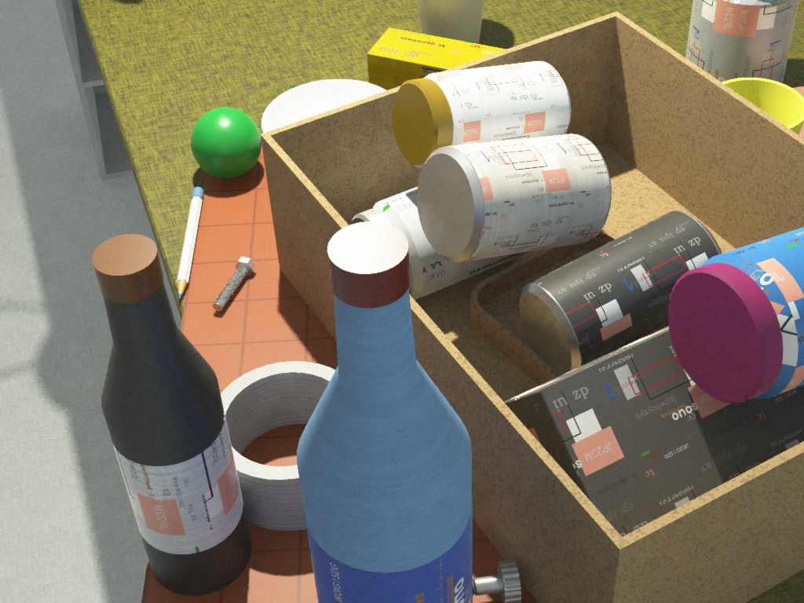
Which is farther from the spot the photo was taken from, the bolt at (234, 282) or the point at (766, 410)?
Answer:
The bolt at (234, 282)
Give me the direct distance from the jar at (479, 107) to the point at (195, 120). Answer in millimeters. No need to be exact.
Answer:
About 352 mm
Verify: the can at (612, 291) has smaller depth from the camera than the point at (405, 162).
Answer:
Yep
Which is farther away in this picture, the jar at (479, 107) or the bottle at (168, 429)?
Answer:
The jar
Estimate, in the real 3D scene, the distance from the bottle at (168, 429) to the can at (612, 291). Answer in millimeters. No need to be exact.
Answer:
About 294 mm
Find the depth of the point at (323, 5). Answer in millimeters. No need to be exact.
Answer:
About 1196 mm
